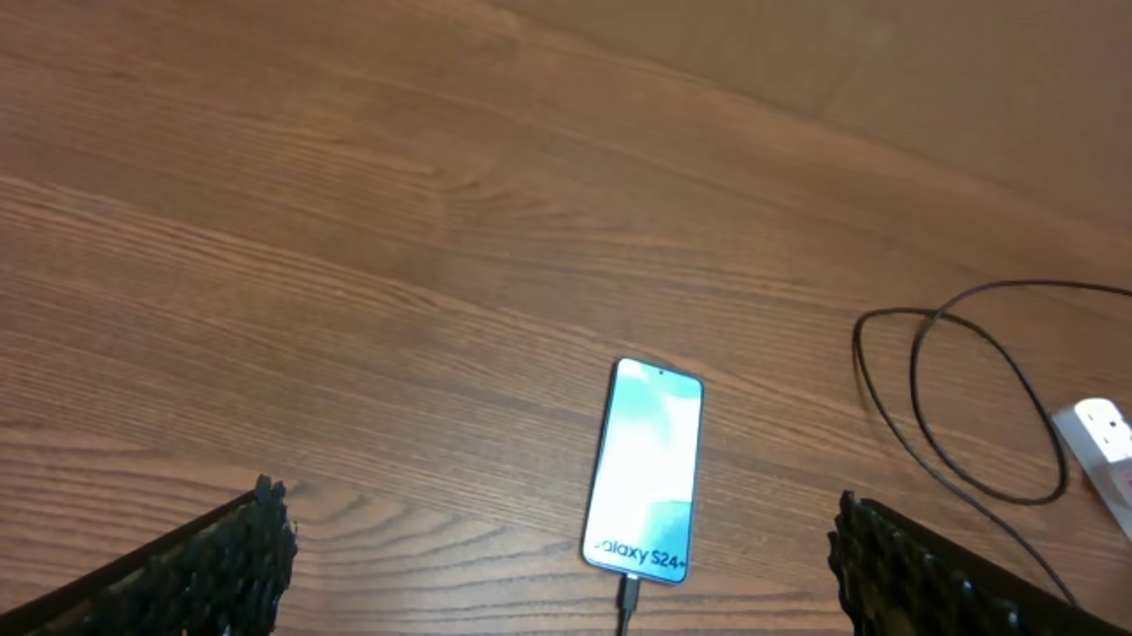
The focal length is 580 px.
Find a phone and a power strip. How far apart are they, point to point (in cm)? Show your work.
Phone: at (642, 495), depth ≈ 41.1 cm
Power strip: at (1093, 430), depth ≈ 53.4 cm
Difference in the image plane ≈ 44.1 cm
Depth difference = 53.4 − 41.1 = 12.3 cm
Straight-line distance = √(difference in the image plane² + depth difference²) = √(44.1² + 12.3²) = 45.8 cm
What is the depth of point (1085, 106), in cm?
64.0
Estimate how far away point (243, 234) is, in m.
0.43
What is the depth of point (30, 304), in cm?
37.2
